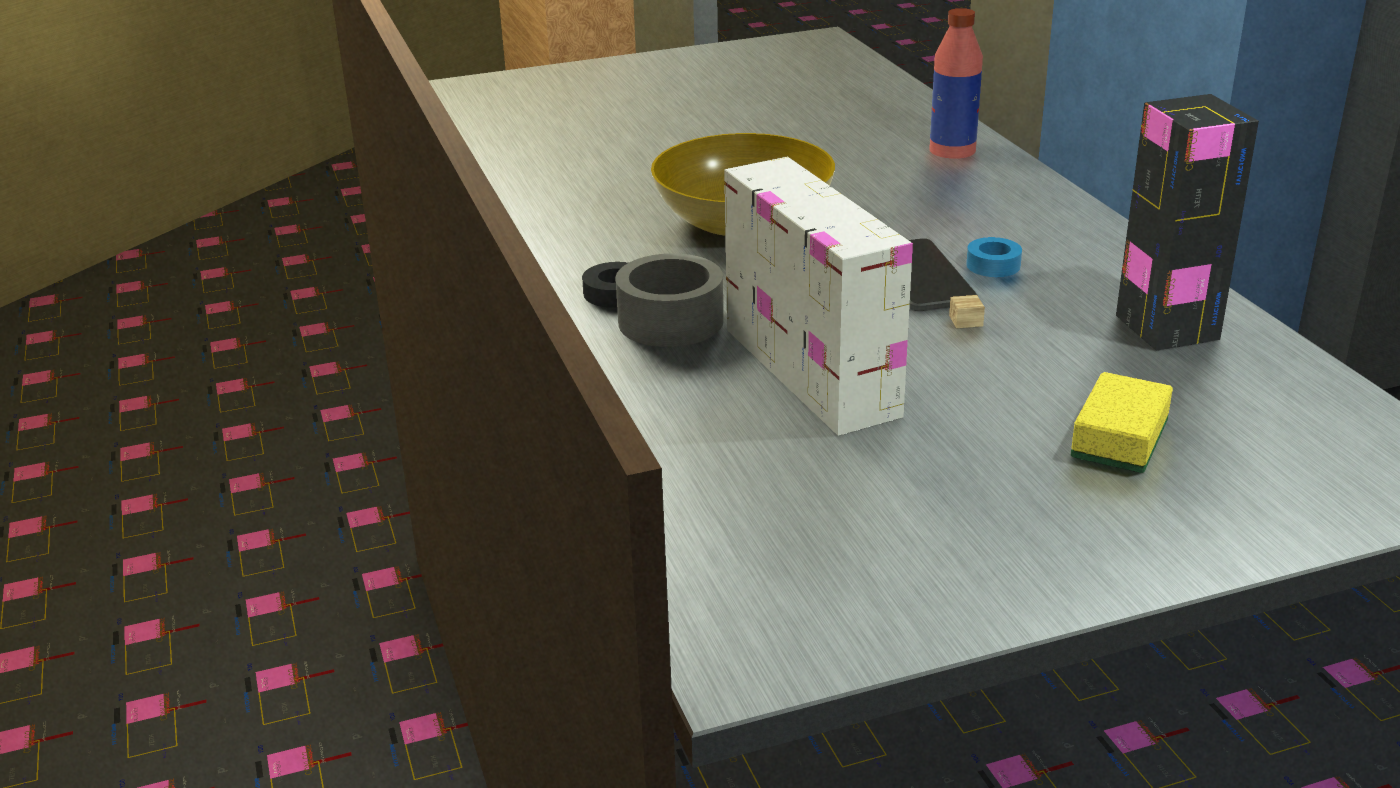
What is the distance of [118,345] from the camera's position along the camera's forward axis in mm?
3106

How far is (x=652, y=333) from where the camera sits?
136.6 cm

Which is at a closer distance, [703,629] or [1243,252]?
[703,629]

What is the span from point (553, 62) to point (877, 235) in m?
1.46

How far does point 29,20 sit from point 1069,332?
2617mm

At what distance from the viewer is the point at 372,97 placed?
1706mm

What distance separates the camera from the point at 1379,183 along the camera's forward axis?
2.58 meters

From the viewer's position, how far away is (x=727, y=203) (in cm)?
132.3

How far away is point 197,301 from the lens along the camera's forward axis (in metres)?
3.27

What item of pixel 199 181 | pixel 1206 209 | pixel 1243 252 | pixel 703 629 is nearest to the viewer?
pixel 703 629

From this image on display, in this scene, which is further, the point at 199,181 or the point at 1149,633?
the point at 199,181

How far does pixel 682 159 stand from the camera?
1643mm

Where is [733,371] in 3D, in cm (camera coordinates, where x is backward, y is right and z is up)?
(-132.8, 3.0, 2.0)

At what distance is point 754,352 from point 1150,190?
378 mm

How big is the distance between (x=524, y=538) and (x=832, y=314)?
1.026ft

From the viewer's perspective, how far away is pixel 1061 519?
112.2cm

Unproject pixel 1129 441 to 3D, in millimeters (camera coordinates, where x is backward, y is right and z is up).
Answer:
(-1163, 338, -37)
